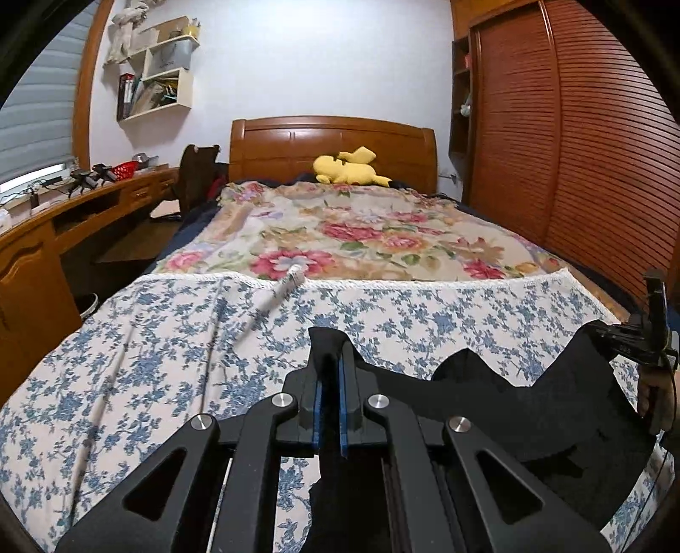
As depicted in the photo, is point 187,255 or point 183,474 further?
point 187,255

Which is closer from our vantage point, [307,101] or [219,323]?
[219,323]

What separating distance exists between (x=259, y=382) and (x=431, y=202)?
4.527 feet

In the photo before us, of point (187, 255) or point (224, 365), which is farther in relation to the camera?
point (187, 255)

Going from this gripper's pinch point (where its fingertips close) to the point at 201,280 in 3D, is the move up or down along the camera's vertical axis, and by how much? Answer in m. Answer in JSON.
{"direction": "up", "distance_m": 0.050}

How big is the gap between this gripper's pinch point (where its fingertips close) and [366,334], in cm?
28.4

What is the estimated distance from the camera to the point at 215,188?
4.049 feet

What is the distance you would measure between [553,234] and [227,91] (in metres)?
1.992

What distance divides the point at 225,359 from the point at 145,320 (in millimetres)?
206

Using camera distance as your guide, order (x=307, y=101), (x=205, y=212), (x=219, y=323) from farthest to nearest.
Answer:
(x=307, y=101), (x=205, y=212), (x=219, y=323)

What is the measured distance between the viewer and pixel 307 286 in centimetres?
52.3

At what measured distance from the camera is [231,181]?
1456mm

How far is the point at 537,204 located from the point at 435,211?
1.717ft

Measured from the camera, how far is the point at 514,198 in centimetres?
101.2

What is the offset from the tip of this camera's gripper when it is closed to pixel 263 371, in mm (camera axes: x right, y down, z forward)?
(-90, 76, 191)

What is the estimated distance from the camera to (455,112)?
1438 millimetres

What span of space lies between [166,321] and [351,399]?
0.428 metres

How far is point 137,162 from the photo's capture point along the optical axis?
112.2cm

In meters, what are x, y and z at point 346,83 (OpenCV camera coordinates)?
(0.089, -1.351, 1.359)

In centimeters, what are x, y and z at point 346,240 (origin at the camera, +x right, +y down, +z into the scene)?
(4.2, -14.3, 79.6)

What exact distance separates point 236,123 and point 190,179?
0.762 m

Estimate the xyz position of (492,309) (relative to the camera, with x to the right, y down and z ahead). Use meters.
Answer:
(0.330, 0.048, 0.469)

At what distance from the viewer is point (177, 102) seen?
106.5 cm

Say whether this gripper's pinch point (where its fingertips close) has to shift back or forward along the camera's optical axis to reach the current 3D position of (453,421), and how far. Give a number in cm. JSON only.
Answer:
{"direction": "back", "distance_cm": 6.5}

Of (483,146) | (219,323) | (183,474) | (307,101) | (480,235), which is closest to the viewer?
(183,474)

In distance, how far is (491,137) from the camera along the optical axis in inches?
43.13

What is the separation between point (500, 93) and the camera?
902mm
